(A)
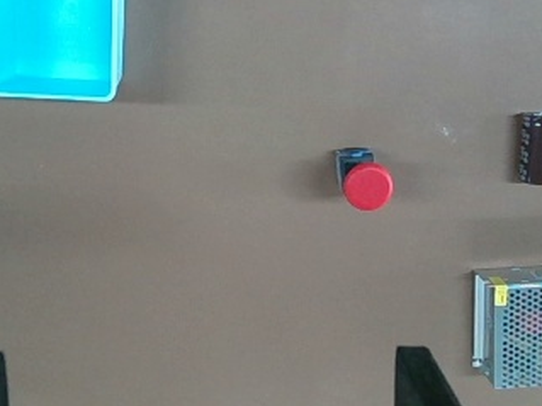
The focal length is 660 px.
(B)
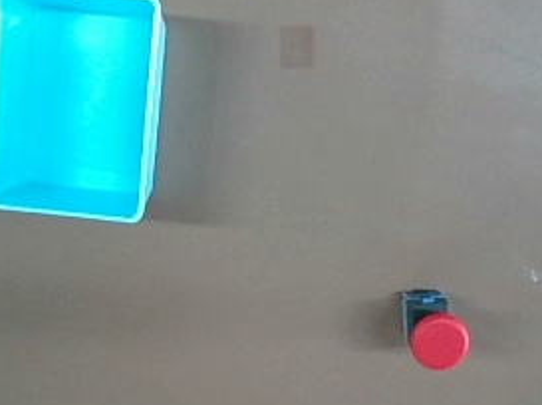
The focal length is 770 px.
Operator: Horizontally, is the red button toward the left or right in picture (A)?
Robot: Right
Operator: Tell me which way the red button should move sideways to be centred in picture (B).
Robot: Left
